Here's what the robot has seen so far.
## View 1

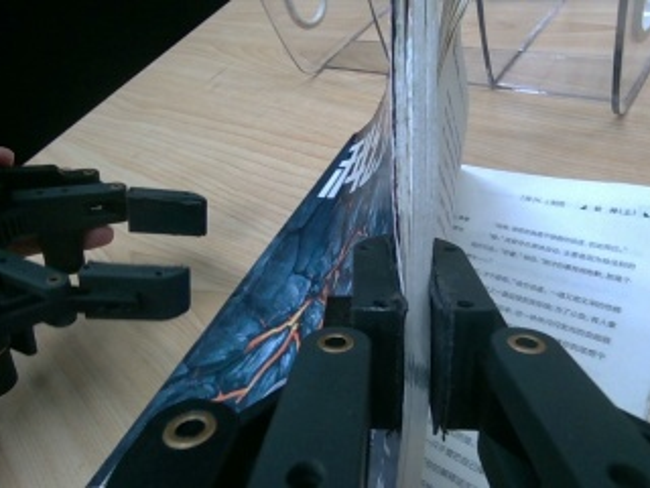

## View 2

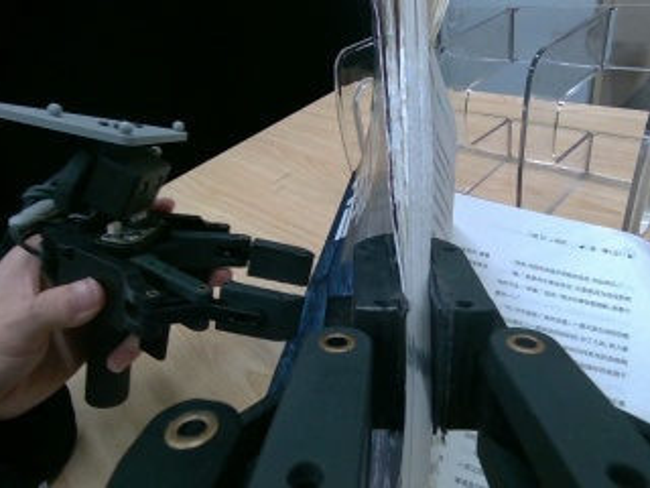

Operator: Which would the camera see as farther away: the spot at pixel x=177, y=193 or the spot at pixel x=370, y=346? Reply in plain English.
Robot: The spot at pixel x=177, y=193, I'd say.
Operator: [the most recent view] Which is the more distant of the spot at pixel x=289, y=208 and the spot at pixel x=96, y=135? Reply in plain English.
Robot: The farther one is the spot at pixel x=289, y=208.
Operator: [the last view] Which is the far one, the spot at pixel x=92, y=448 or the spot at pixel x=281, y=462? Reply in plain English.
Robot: That's the spot at pixel x=92, y=448.
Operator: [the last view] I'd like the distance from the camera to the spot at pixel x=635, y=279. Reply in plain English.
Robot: It's roughly 6.8 inches from the lens.
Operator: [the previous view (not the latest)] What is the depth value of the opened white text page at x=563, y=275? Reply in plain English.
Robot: Looks like 7.0 inches.
